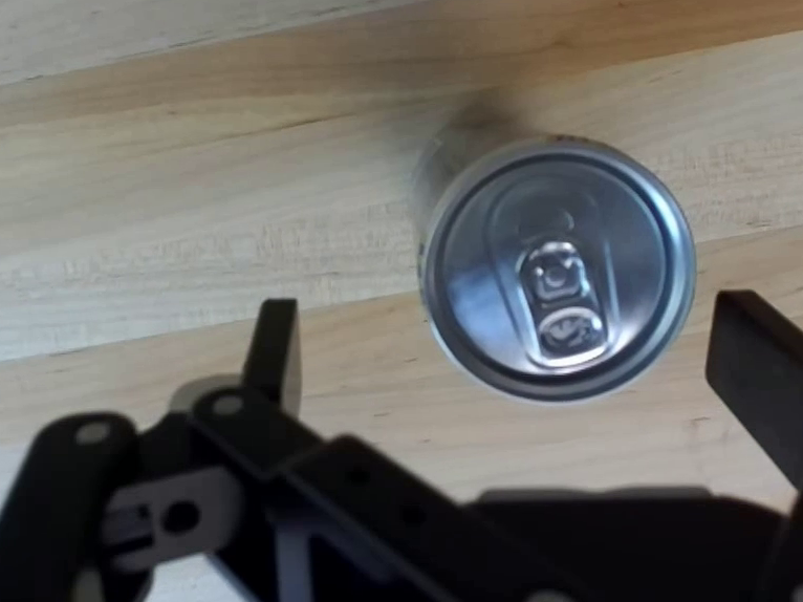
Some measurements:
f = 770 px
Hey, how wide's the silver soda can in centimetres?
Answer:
5.6 centimeters.
